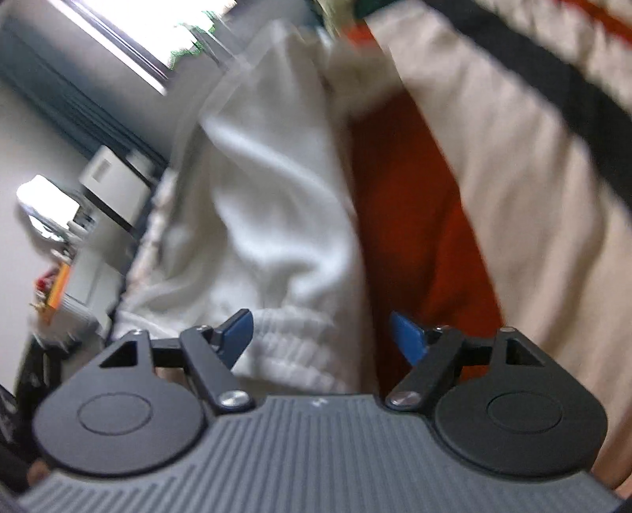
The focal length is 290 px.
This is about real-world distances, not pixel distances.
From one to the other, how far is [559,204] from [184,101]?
2027mm

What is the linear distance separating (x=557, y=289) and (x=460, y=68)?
31.5 cm

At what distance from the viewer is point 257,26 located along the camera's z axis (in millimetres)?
1298

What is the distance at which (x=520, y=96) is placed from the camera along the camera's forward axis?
0.220 metres

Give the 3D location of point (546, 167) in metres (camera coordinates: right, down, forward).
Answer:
(0.175, -0.063, 0.174)

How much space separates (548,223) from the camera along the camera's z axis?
0.505 ft

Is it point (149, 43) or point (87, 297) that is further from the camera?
point (149, 43)

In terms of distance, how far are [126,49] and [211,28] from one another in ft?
2.457

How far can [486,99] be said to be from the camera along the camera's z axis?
0.810 ft

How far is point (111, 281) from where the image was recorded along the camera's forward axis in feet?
3.801

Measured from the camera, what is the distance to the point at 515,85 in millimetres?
231

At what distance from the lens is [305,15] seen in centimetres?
123.0

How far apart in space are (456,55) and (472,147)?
8.36 inches

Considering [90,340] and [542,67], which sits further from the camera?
[90,340]

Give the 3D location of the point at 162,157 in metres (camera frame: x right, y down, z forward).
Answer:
(-1.141, -0.653, 1.823)

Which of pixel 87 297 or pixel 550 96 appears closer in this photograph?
pixel 550 96

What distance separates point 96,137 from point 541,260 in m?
2.395

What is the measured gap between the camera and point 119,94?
145.8 cm

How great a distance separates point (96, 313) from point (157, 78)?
1.521 meters

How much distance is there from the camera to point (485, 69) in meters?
0.271

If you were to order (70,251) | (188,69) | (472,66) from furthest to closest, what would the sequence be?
(188,69) → (70,251) → (472,66)

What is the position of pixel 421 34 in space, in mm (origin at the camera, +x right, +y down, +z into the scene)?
(180, -384, 402)

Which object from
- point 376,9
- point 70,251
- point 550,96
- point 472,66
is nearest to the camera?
point 550,96
